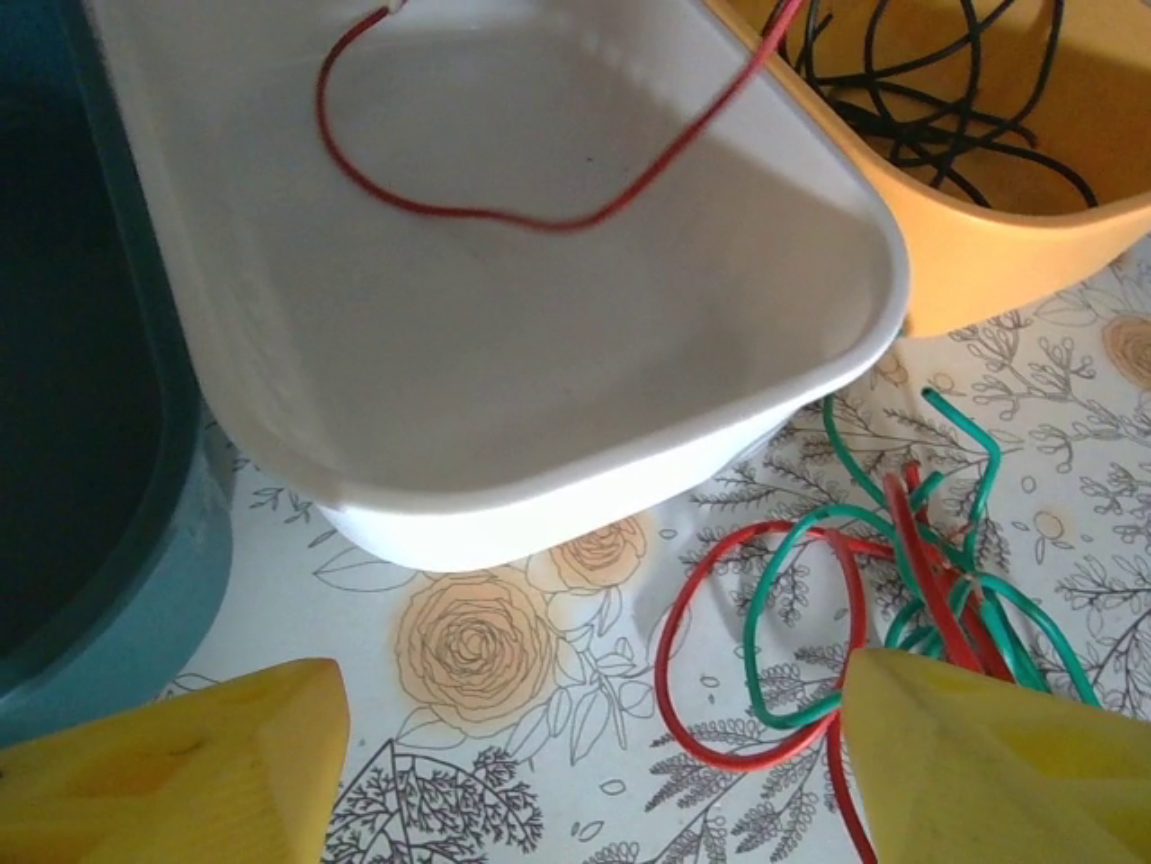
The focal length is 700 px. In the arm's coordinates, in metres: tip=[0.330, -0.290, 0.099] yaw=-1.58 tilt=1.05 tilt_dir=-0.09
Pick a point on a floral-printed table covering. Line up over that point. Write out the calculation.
Floral-printed table covering: pixel (509, 742)
Going straight down, the gripper lands at: (551, 776)
Offset right in the image ≈ -0.009 m
Offset up in the image ≈ 0.008 m
Image right, in the arm's axes = (cos(yaw), sin(yaw)) = (cos(-1.58), sin(-1.58)) = (-0.009, -1.000)
Image up, in the arm's axes = (-sin(yaw), cos(yaw)) = (1.000, -0.009)
Move = offset right × image right + offset up × image up = -0.009 × (-0.009, -1.000) + 0.008 × (1.000, -0.009) = (0.008, 0.009) m
Target = tip + move = (0.330, -0.290) + (0.008, 0.009) = (0.338, -0.281) m
Length of the move = √(0.008² + 0.009²) = 0.012 m
Already lined up (within 0.02 m)? 0.012 < 0.02, so yes
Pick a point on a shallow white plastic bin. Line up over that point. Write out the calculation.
Shallow white plastic bin: pixel (481, 391)
Going straight down, the gripper lands at: (551, 776)
Offset right in the image ≈ -0.022 m
Offset up in the image ≈ 0.103 m
Image right, in the arm's axes = (cos(yaw), sin(yaw)) = (cos(-1.58), sin(-1.58)) = (-0.009, -1.000)
Image up, in the arm's axes = (-sin(yaw), cos(yaw)) = (1.000, -0.009)
Move = offset right × image right + offset up × image up = -0.022 × (-0.009, -1.000) + 0.103 × (1.000, -0.009) = (0.103, 0.021) m
Target = tip + move = (0.330, -0.290) + (0.103, 0.021) = (0.433, -0.269) m
Length of the move = √(0.103² + 0.021²) = 0.105 m
Already lined up (within 0.02 m)? 0.105 ≥ 0.02, so no
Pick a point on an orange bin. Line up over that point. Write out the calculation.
Orange bin: pixel (984, 261)
Going straight down, the gripper lands at: (551, 776)
Offset right in the image ≈ 0.116 m
Offset up in the image ≈ 0.123 m
Image right, in the arm's axes = (cos(yaw), sin(yaw)) = (cos(-1.58), sin(-1.58)) = (-0.009, -1.000)
Image up, in the arm's axes = (-sin(yaw), cos(yaw)) = (1.000, -0.009)
Move = offset right × image right + offset up × image up = 0.116 × (-0.009, -1.000) + 0.123 × (1.000, -0.009) = (0.122, -0.117) m
Target = tip + move = (0.330, -0.290) + (0.122, -0.117) = (0.452, -0.407) m
Length of the move = √(0.122² + (-0.117)²) = 0.169 m
Already lined up (within 0.02 m)? 0.169 ≥ 0.02, so no
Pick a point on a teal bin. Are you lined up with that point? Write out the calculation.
Teal bin: pixel (114, 508)
Going straight down, the gripper lands at: (551, 776)
Offset right in the image ≈ -0.112 m
Offset up in the image ≈ 0.060 m
Image right, in the arm's axes = (cos(yaw), sin(yaw)) = (cos(-1.58), sin(-1.58)) = (-0.009, -1.000)
Image up, in the arm's axes = (-sin(yaw), cos(yaw)) = (1.000, -0.009)
Move = offset right × image right + offset up × image up = -0.112 × (-0.009, -1.000) + 0.060 × (1.000, -0.009) = (0.061, 0.111) m
Target = tip + move = (0.330, -0.290) + (0.061, 0.111) = (0.391, -0.179) m
Length of the move = √(0.061² + 0.111²) = 0.127 m
Lined up (within 0.02 m)? 0.127 ≥ 0.02, so no
